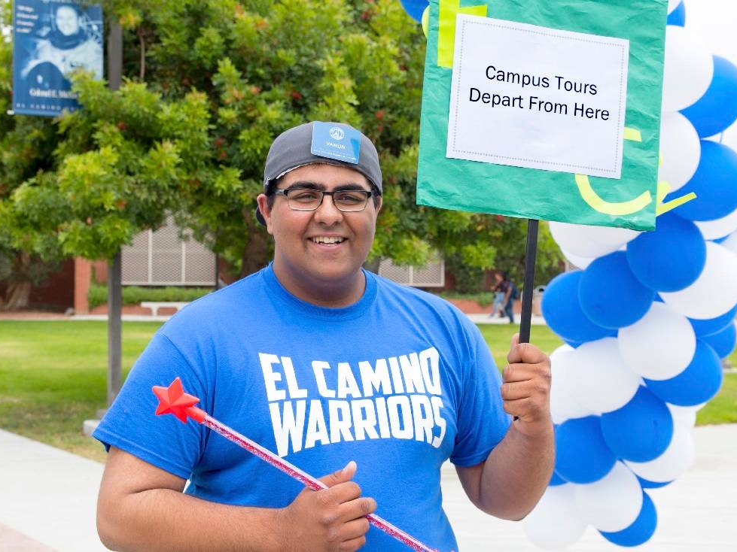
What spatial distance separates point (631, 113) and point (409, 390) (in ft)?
2.77

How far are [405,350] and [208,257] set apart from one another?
31173 millimetres

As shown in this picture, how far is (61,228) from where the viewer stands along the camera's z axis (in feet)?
26.8

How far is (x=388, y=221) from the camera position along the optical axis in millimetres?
8445

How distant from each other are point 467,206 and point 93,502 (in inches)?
206

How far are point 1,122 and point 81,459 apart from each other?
11.6 ft

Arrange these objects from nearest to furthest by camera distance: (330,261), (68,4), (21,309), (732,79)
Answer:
(330,261) → (732,79) → (68,4) → (21,309)

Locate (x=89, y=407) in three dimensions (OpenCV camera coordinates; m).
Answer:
(-3.14, 1.48, 10.83)

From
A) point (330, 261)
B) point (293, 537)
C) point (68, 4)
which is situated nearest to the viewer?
point (293, 537)

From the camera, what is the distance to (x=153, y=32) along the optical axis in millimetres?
8991

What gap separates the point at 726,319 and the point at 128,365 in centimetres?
1114

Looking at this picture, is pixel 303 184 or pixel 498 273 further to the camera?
pixel 498 273

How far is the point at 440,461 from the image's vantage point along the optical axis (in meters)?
2.17

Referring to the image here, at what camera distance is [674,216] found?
4.12 m

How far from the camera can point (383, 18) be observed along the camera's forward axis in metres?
9.04

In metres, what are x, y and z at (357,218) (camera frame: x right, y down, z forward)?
(-0.02, -0.13, 2.13)

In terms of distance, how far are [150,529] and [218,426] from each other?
24cm

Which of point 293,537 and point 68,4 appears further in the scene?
point 68,4

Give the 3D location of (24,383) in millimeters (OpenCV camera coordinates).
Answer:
(-4588, 1431, 12850)

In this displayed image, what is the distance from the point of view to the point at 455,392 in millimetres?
2191

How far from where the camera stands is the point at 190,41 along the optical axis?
883 cm

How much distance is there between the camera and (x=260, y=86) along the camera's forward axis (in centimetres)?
864

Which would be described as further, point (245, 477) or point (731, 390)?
point (731, 390)
